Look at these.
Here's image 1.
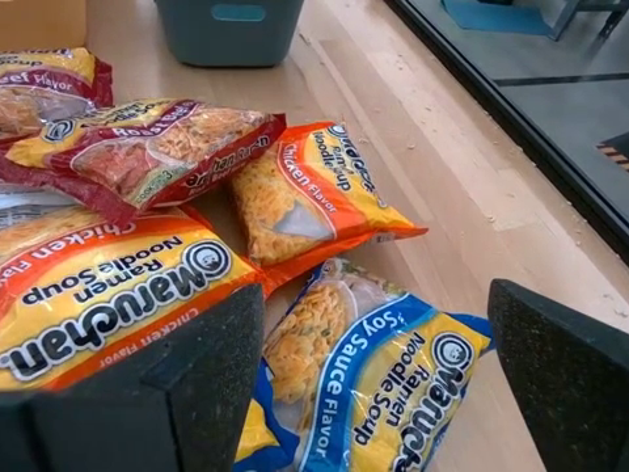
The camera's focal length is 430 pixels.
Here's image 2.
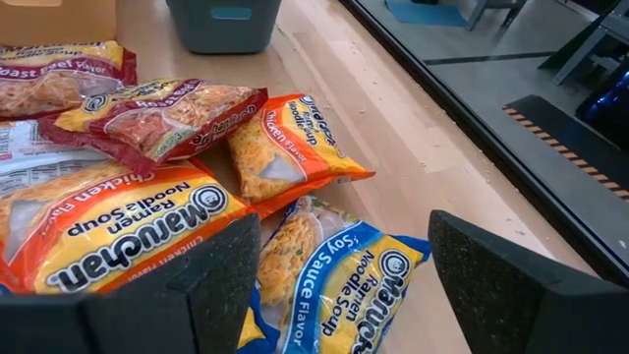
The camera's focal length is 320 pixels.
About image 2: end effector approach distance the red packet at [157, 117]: 13.1 centimetres.
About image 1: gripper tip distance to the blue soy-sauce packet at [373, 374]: 10.4 centimetres.
